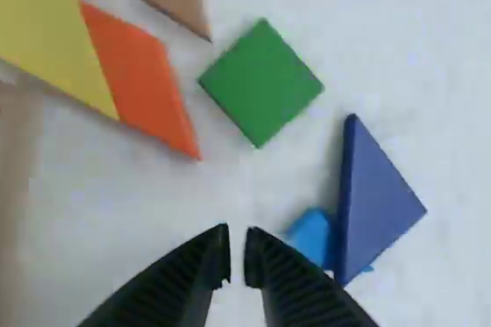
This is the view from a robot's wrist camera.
If you crop this photo a little at a time from the bottom edge, which of the green square or the yellow triangle at [20, 15] gets cut off first?
Answer: the green square
In this photo, which edge of the yellow triangle at [20, 15] faces toward the blue triangle at [380, 206]: right or left?
Answer: right
If a robot misplaced the blue triangle at [380, 206] onto the green square's location, which direction in the image fixes it, right or left?
Answer: right
Reading the image line by line, starting at the top like a page of text, which of the green square or the blue triangle at [380, 206] comes later?
Answer: the blue triangle
Which direction, right or left from the camera's perspective, does the yellow triangle at [20, 15] travel if someone pushes it directly toward the green square?
Answer: right
